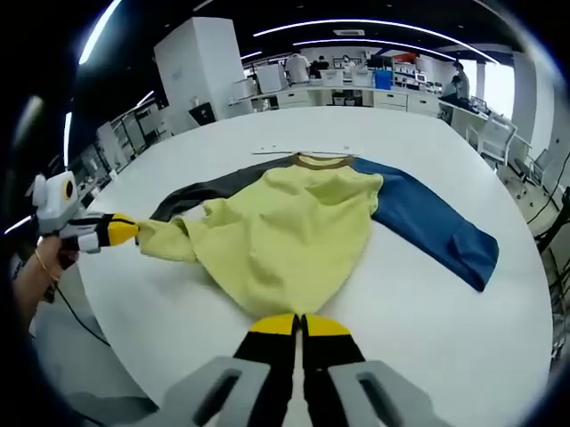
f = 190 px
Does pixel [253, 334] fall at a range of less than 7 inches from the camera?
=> yes
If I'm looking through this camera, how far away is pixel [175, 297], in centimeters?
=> 21.4
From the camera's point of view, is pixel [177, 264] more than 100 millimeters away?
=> yes
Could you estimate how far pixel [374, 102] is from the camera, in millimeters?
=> 1605
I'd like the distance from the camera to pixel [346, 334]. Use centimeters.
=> 8.0
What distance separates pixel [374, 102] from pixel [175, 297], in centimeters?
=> 228.3
